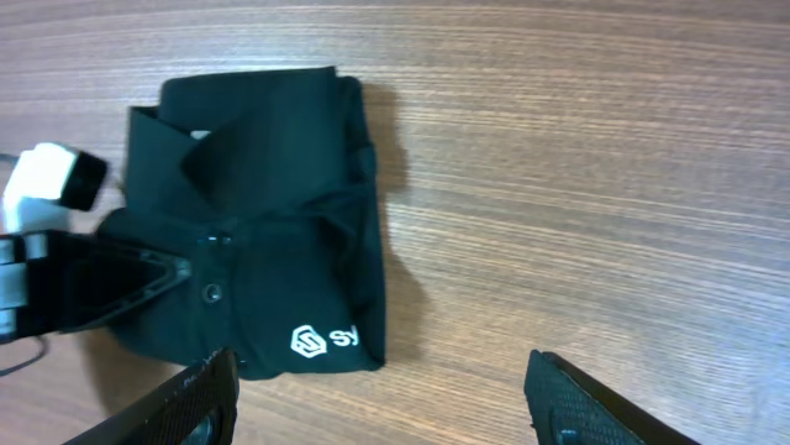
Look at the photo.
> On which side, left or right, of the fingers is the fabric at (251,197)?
Left.
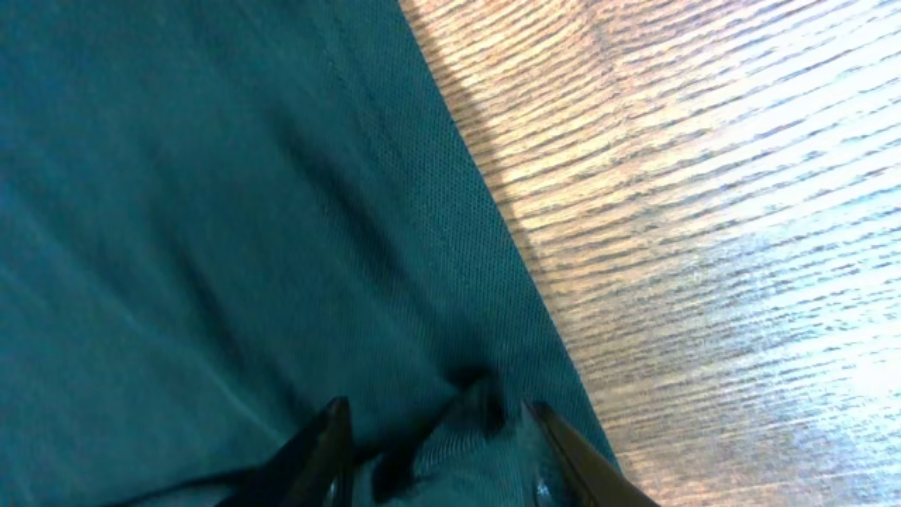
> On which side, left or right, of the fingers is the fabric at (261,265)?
Left.
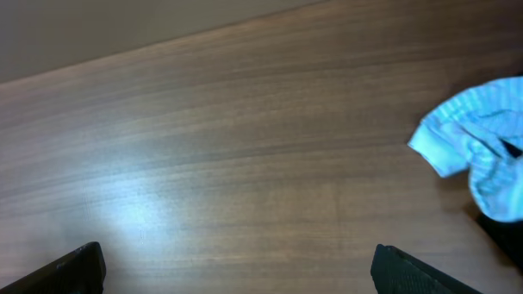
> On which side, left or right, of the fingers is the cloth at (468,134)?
Right.
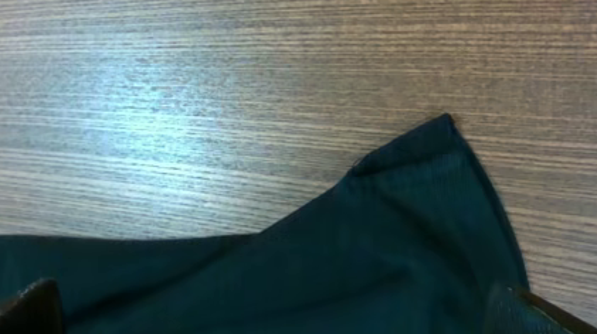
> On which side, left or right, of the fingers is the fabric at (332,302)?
Right.
